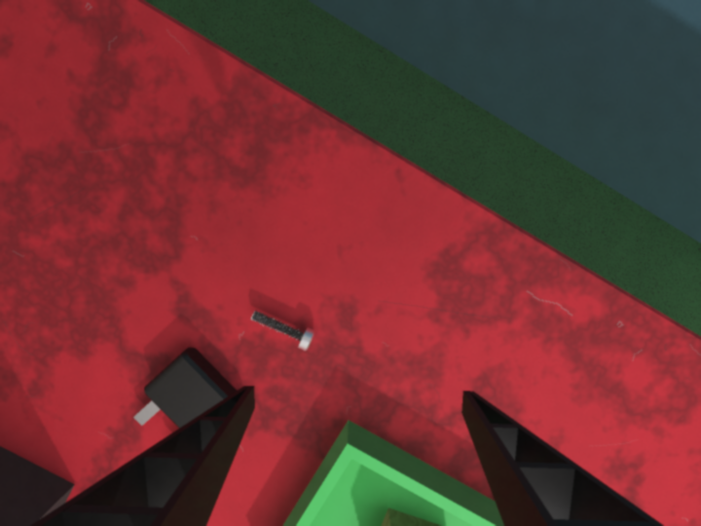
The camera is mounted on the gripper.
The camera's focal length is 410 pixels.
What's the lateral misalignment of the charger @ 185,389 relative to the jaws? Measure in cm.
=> 8.8cm left
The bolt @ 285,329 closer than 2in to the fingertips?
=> nope
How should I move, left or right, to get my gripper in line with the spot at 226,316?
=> left
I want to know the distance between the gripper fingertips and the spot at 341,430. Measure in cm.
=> 9.9cm
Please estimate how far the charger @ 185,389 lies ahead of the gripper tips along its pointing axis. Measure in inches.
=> 2.5in
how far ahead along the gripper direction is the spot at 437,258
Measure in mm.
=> 83mm
